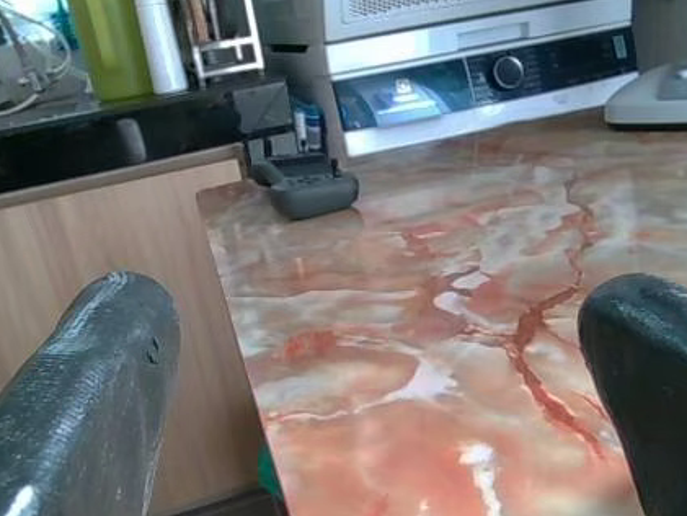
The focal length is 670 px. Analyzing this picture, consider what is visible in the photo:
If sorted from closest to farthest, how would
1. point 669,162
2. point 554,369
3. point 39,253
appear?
point 554,369
point 669,162
point 39,253

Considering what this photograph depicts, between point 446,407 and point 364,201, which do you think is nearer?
point 446,407

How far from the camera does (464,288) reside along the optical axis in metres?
0.441

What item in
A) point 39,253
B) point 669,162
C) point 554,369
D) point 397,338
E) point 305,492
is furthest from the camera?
point 39,253

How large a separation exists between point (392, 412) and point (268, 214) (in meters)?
0.408

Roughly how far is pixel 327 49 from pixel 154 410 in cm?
87.4

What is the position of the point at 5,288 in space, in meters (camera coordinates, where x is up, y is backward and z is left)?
(-0.046, -0.989, 0.507)

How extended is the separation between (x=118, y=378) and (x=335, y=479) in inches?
8.43

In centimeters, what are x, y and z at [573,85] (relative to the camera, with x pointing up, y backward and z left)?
(25.6, -99.5, -34.3)

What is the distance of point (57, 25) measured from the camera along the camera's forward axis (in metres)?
1.257

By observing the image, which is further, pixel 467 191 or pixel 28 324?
pixel 28 324

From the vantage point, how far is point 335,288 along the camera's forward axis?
47.7 cm

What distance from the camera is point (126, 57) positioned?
1.026 meters

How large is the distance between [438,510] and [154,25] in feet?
3.020

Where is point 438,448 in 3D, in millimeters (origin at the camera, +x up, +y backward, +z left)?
(-82, -282, -41)

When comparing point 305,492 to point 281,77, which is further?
point 281,77

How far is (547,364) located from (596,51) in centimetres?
79.6

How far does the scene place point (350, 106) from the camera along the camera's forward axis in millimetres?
933

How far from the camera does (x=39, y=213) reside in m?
0.971

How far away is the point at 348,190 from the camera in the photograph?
0.655 meters

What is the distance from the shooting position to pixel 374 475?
0.271m

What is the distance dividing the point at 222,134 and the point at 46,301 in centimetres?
37.0

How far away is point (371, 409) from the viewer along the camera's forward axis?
320 mm
